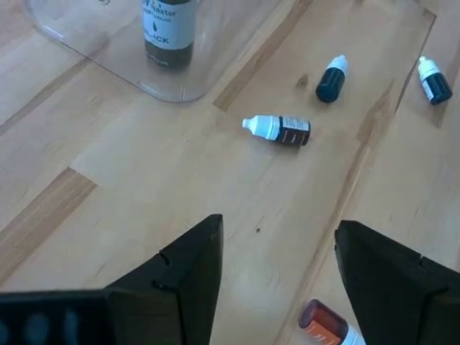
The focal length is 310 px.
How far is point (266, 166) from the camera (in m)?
0.23
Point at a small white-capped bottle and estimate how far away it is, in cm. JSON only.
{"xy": [285, 129], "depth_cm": 22.2}
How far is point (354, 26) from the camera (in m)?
0.31
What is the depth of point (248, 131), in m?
0.23
